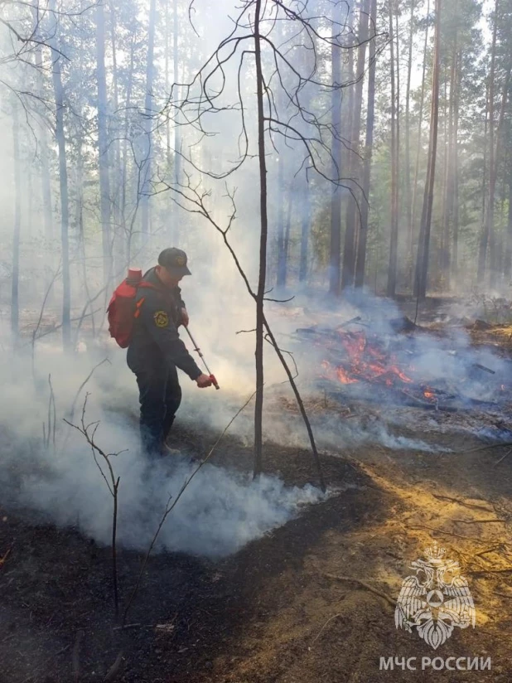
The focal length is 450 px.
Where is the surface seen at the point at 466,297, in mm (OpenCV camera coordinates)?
(9713, -2012, 20891)

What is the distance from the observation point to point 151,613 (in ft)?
9.52

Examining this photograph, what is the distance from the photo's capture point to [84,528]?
3.75 meters

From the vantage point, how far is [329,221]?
26984 millimetres

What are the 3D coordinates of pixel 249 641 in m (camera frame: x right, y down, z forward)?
(-0.04, 1.75, 2.64)

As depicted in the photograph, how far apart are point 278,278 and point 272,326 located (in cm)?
973

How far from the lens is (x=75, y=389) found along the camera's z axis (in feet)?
24.9

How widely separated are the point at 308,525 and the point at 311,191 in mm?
23268

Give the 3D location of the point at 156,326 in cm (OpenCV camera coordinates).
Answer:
(-99, -14, 446)

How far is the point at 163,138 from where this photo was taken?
28.7 m

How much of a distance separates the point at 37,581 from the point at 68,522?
68cm

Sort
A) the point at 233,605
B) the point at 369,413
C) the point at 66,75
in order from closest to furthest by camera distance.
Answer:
the point at 233,605 → the point at 369,413 → the point at 66,75

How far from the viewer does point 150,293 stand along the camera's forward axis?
4562 millimetres

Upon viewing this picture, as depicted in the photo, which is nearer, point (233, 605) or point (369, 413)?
point (233, 605)

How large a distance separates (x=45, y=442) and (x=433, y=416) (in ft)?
17.9

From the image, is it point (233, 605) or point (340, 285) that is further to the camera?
point (340, 285)

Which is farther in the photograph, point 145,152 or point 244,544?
point 145,152

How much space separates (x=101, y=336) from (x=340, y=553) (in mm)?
9635

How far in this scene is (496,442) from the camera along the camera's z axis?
600 centimetres

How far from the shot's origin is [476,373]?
8680 millimetres

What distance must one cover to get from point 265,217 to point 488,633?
10.4ft

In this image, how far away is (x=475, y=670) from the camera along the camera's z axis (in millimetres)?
2354

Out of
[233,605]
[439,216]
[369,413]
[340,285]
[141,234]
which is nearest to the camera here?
[233,605]
